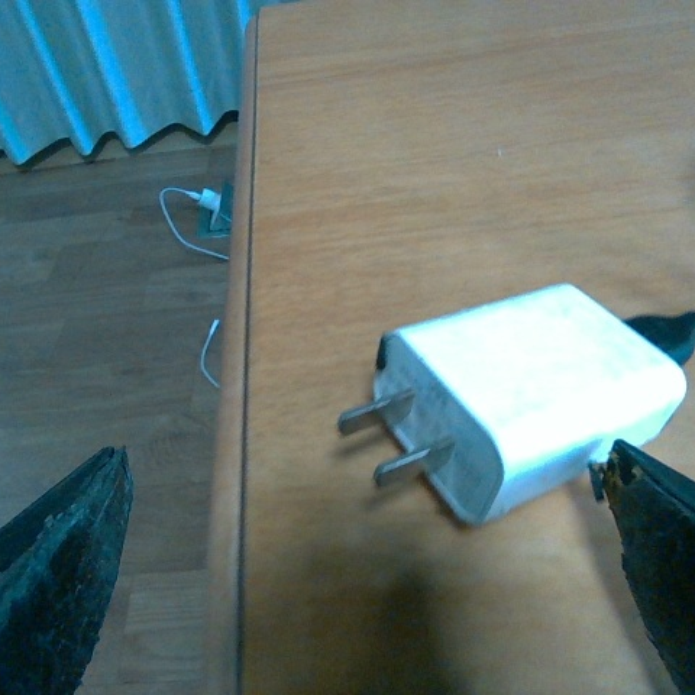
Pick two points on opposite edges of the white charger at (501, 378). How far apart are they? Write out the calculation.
True size ≈ 3.9 cm
Edge pixels: (467, 310), (555, 487)
Size in the image = √((555 - 467)² + (487 - 310)²) = 198 px
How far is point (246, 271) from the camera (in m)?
0.183
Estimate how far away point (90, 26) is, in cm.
112.4
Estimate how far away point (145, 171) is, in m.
1.303
